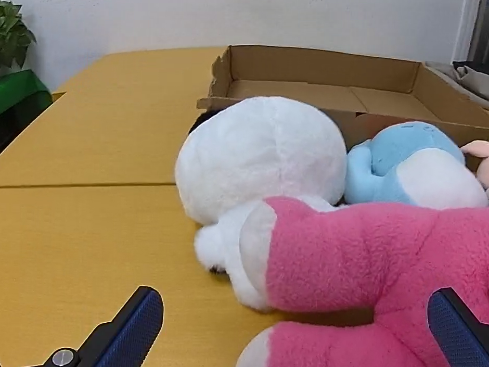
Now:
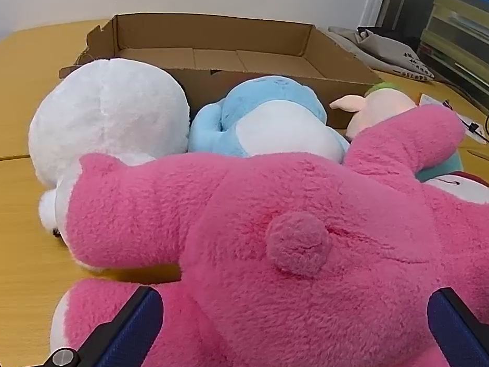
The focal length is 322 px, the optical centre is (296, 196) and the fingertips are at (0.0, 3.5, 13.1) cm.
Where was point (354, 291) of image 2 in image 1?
out of view
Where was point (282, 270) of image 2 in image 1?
out of view
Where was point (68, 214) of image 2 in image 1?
[271, 259]
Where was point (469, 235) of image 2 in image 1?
out of view
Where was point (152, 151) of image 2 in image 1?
[324, 194]
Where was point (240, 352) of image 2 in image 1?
out of view
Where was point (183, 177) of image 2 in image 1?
[393, 228]
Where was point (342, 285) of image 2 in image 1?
out of view
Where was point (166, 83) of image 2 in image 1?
[332, 126]
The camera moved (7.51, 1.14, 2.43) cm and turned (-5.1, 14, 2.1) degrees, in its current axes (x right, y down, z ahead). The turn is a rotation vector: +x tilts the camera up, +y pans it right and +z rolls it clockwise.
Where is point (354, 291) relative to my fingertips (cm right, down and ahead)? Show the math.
In image 1: out of view, so can't triangulate
Depth: about 13.6 cm
Right of the camera: about 2.5 cm
Down from the camera: about 4.2 cm
From the fingertips = (right, down, depth) - fingertips = (2.5, 4.2, 13.6) - (0.0, 3.5, 13.1) = (2.5, 0.7, 0.5) cm
Would closing now pinch that exact spot? maybe
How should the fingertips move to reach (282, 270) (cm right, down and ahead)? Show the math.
In image 1: out of view, so can't triangulate
Depth: about 13.1 cm
Right of the camera = (x - centre x) * depth / focal length = (282 - 296) * 13.1 / 322 = -0.6 cm
Down from the camera = (y - centre y) * depth / focal length = (270 - 196) * 13.1 / 322 = 3.0 cm
From the fingertips = (right, down, depth) - fingertips = (-0.6, 3.0, 13.1) - (0.0, 3.5, 13.1) = (-0.6, -0.5, 0.0) cm
Would closing now pinch that exact spot? yes
